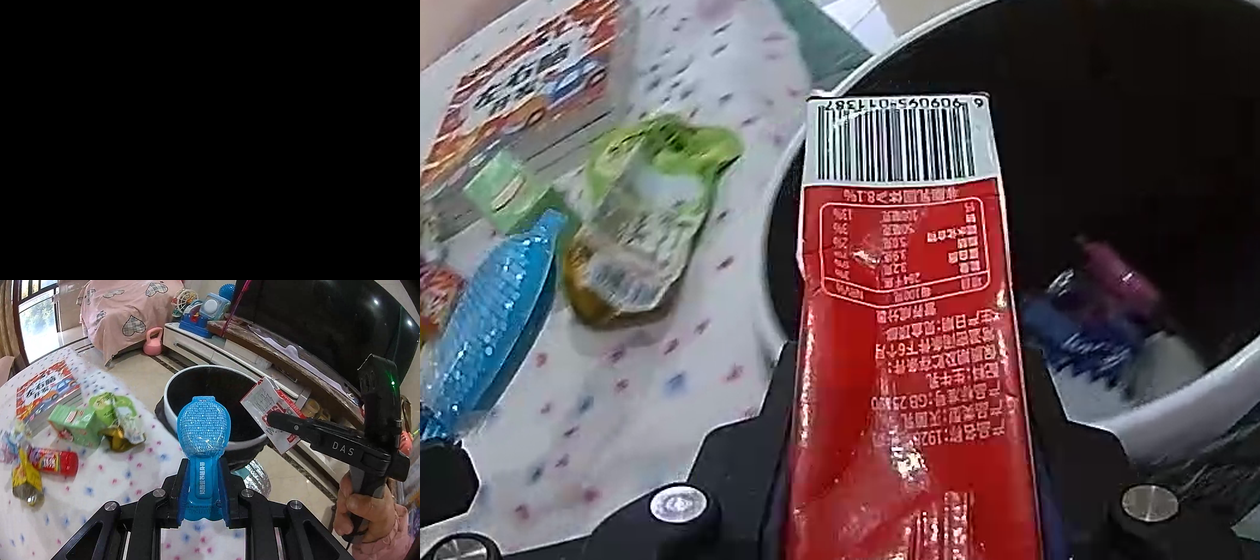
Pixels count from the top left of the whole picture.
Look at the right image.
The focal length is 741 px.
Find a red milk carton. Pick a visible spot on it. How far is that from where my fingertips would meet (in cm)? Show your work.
Where the fingertips would meet: at (911, 378), depth ≈ 12.9 cm
Red milk carton: at (908, 312), depth ≈ 10.2 cm
Forward = object depth − fingertip depth = 10.2 − 12.9 = -2.7 cm
Right of the fingertips ≈ -0.1 cm
Down from the fingertips ≈ -1.7 cm
Straight-line distance = √(forward² + right² + down²) = √((-2.7)² + (-0.1)² + (-1.7)²) = 3.2 cm
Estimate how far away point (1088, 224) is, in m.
0.350
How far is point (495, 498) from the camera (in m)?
0.237
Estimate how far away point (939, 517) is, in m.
0.081
